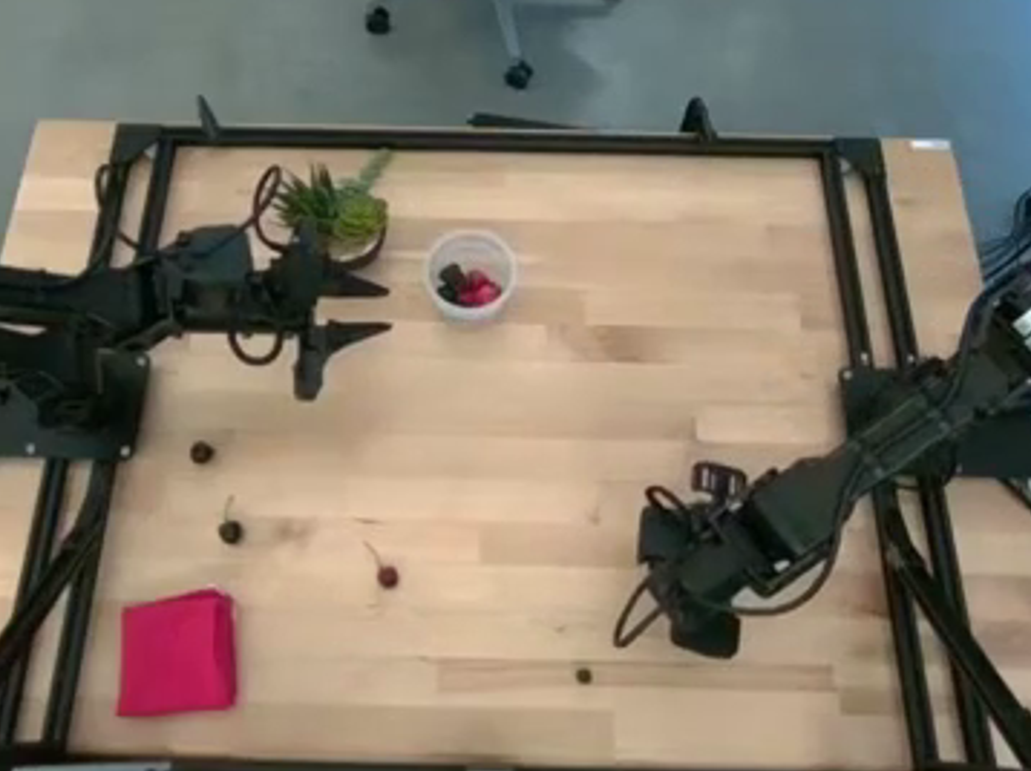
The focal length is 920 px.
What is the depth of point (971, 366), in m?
0.660
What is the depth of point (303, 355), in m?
0.874
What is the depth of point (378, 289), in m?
0.948
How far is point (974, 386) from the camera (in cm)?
65.6
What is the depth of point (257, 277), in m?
0.888
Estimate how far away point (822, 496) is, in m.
0.728
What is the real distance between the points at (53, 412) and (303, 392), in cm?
27.0
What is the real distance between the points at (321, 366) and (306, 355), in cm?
1.8
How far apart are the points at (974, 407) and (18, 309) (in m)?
0.755
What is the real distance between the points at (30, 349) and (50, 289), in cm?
12.5
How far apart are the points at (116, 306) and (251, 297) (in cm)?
12.1
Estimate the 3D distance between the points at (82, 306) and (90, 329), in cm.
2.7
